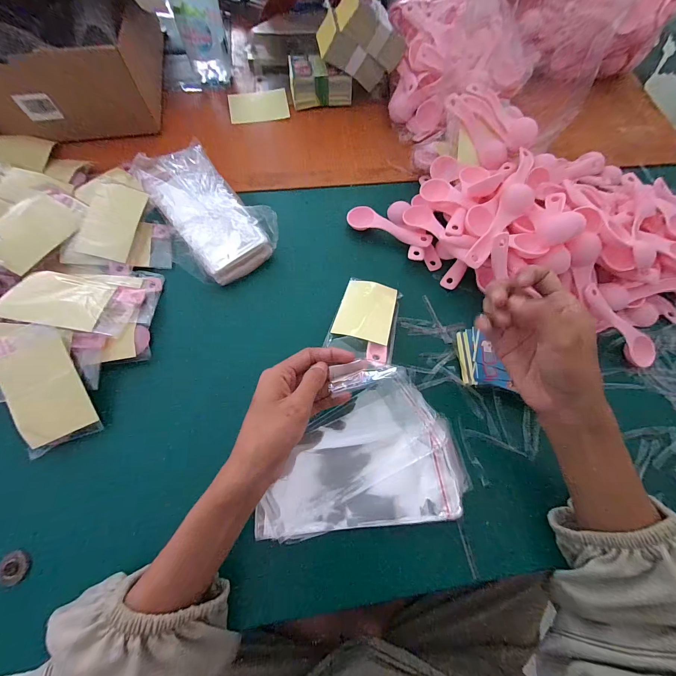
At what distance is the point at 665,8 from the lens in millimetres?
465

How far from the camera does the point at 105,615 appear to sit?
195mm

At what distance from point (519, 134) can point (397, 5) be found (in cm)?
27.2

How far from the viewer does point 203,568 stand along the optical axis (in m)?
0.214

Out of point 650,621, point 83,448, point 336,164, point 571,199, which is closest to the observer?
point 650,621

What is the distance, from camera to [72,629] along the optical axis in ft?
0.626

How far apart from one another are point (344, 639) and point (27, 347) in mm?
451

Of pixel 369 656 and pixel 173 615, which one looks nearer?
pixel 173 615

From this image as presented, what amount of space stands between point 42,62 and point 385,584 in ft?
2.473

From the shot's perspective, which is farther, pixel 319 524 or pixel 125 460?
pixel 125 460

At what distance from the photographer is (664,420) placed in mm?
319

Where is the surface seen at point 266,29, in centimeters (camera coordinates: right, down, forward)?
(-11.3, -48.9, 47.2)

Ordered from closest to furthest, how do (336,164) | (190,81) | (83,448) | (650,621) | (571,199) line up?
(650,621) → (83,448) → (571,199) → (336,164) → (190,81)

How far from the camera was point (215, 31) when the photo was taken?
431 mm

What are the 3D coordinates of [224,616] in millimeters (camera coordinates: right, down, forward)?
(-90, 221, 236)

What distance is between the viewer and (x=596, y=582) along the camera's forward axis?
23.6 cm

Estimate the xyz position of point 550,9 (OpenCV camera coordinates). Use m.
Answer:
(0.328, -0.506, 0.459)

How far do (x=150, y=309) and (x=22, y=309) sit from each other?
0.104 metres

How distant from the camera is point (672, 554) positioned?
21.2 cm

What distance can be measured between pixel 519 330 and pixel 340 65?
1.512ft

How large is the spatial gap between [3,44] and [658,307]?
846 mm

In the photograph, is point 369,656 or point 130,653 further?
point 369,656

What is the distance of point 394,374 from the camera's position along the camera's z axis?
1.082ft
